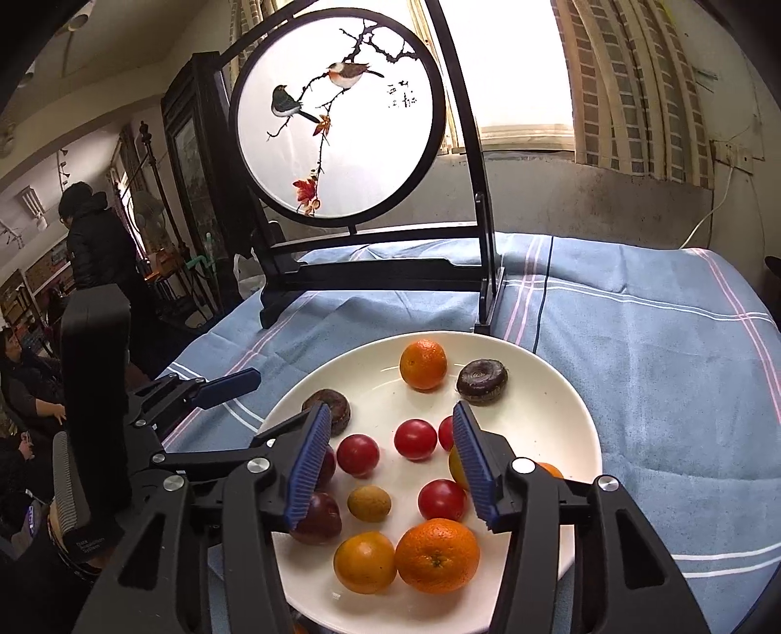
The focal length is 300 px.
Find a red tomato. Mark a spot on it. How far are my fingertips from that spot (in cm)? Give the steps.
Where the fingertips would meet: pixel (395, 414), depth ≈ 12.9 cm
Red tomato: pixel (416, 437), depth ≈ 19.9 cm
Forward = object depth − fingertip depth = 19.9 − 12.9 = 7.0 cm
Right of the fingertips ≈ 1.5 cm
Down from the fingertips ≈ 3.6 cm
Distance = √(forward² + right² + down²) = √(7.0² + 1.5² + 3.6²) = 8.0 cm
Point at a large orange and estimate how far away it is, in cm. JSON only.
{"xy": [438, 555], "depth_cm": 11.6}
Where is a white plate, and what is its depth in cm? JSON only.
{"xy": [541, 412], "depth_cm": 20.5}
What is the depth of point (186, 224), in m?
1.539
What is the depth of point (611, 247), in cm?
39.6
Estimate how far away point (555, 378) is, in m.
0.205
